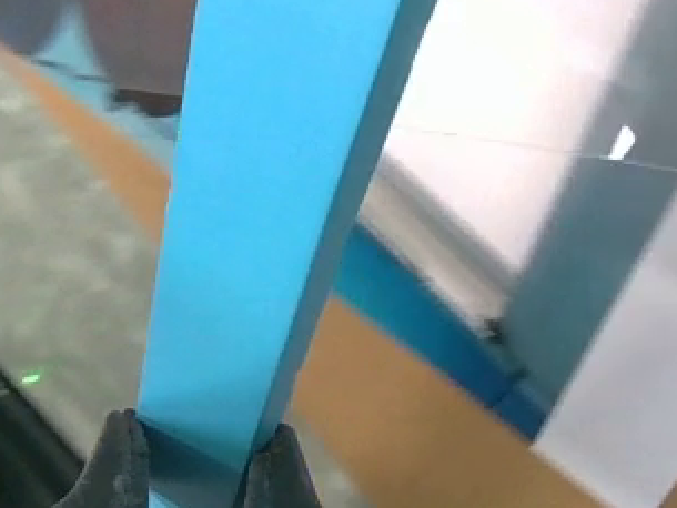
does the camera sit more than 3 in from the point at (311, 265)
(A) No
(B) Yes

(B)

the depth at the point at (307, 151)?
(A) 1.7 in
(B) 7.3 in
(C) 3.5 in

(C)

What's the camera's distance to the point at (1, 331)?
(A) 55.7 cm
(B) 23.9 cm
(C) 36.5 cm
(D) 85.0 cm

(C)

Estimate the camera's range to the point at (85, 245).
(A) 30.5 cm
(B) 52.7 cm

(A)

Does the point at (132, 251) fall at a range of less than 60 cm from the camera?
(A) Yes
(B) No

(A)

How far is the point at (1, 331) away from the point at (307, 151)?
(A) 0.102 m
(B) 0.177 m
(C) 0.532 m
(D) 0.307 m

(D)

